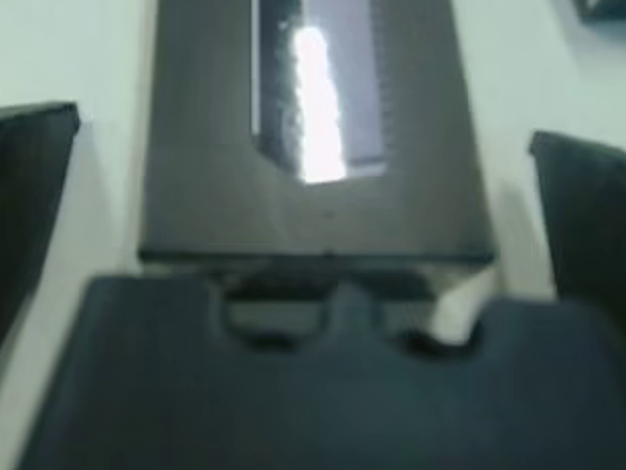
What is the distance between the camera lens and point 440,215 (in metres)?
0.099

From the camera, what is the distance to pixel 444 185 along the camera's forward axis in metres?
0.101

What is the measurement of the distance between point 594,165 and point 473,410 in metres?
0.062

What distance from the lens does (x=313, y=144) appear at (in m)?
0.102

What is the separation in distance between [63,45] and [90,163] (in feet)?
0.097

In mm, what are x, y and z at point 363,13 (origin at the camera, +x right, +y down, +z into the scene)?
(10, -43, 111)

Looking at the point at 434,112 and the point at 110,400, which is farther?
the point at 434,112

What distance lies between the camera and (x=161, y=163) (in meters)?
0.099

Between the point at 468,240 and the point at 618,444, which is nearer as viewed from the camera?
the point at 618,444

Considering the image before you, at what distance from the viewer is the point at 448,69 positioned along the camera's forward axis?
11.1cm

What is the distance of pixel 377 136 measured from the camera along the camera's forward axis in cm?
10.4

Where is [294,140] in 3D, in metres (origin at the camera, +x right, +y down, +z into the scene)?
(-0.003, -0.016, 0.102)

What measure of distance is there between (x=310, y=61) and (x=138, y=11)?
0.056 metres

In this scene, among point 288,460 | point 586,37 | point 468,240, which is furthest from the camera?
point 586,37

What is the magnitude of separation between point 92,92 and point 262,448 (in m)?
0.105

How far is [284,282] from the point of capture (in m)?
0.101

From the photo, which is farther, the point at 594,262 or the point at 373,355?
the point at 594,262

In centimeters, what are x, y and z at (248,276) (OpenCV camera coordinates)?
(-1.1, 0.7, 10.0)

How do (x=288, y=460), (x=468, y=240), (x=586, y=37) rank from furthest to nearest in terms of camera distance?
(x=586, y=37), (x=468, y=240), (x=288, y=460)

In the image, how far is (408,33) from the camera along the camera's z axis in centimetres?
11.2

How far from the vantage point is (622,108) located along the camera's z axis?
150 millimetres

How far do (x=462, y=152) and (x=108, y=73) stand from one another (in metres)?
0.080

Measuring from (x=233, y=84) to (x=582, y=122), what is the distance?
9.2 centimetres
